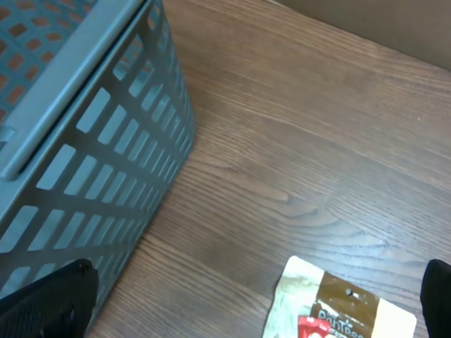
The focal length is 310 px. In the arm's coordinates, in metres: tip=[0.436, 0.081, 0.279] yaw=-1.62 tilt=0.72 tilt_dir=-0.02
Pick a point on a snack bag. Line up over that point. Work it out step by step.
Snack bag: pixel (318, 296)
Where the gripper would land: (259, 259)
Gap right in the picture ≈ 0.067 m
Gap up in the picture ≈ -0.040 m
Picture right, in the arm's axes = (cos(yaw), sin(yaw)) = (cos(-1.62), sin(-1.62)) = (-0.049, -0.999)
Picture up, in the arm's axes = (-sin(yaw), cos(yaw)) = (0.999, -0.049)
Move = gap right × picture right + gap up × picture up = 0.067 × (-0.049, -0.999) + (-0.040) × (0.999, -0.049) = (-0.043, -0.065) m
New position = tip + move = (0.436, 0.081) + (-0.043, -0.065) = (0.393, 0.016) m
Distance to move = √((-0.043)² + (-0.065)²) = 0.078 m
Lined up already (within 0.02 m)? 0.078 ≥ 0.02, so no
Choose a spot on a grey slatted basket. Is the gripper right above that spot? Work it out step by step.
Grey slatted basket: pixel (63, 187)
Where the gripper would land: (259, 259)
Gap right in the picture ≈ -0.113 m
Gap up in the picture ≈ 0.043 m
Picture right, in the arm's axes = (cos(yaw), sin(yaw)) = (cos(-1.62), sin(-1.62)) = (-0.049, -0.999)
Picture up, in the arm's axes = (-sin(yaw), cos(yaw)) = (0.999, -0.049)
Move = gap right × picture right + gap up × picture up = -0.113 × (-0.049, -0.999) + 0.043 × (0.999, -0.049) = (0.048, 0.111) m
New position = tip + move = (0.436, 0.081) + (0.048, 0.111) = (0.484, 0.192) m
Distance to move = √(0.048² + 0.111²) = 0.121 m
Lined up (within 0.02 m)? 0.121 ≥ 0.02, so no
